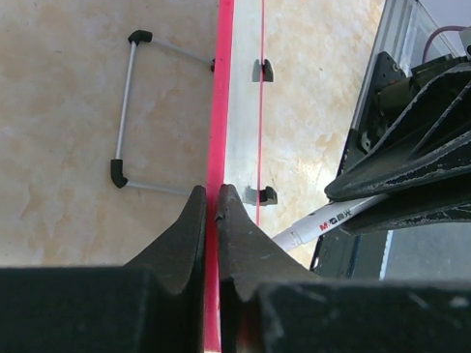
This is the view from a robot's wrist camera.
By how much should the gripper move forward to bring its tips level with the white marker located at <332, 214>? Use centimetres. Answer: 0.9 cm
is the white marker located at <332, 214> more right than the gripper fingers
Write 1 for yes and 0 for no. Answer: 1
